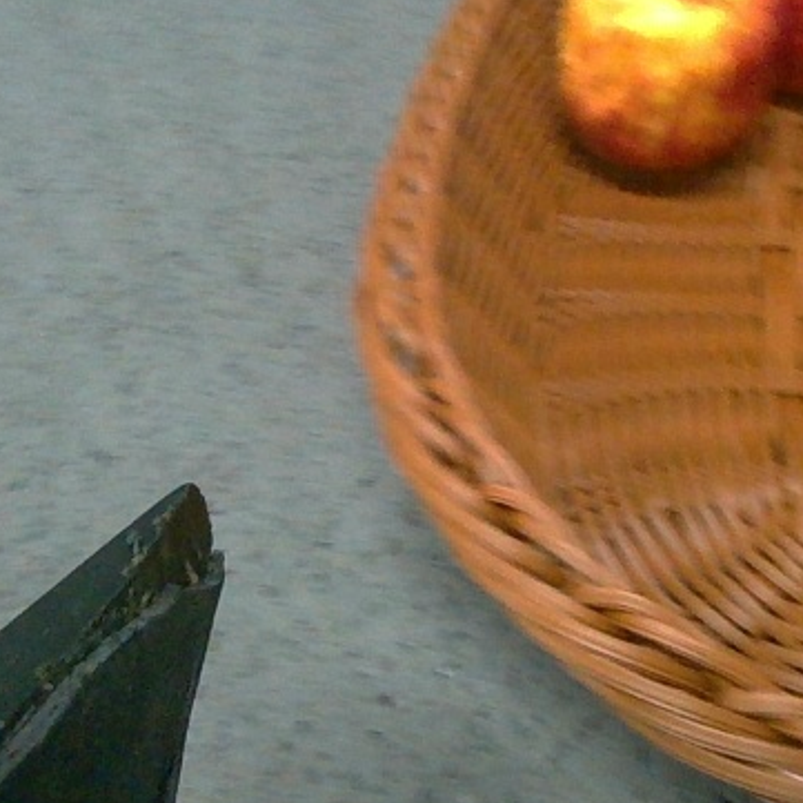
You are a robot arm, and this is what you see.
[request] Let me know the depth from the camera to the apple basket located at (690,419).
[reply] That's 22.8 cm.
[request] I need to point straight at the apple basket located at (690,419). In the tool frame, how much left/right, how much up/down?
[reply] The gripper should go 4.4 cm right and 6.9 cm down.
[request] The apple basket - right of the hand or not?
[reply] yes
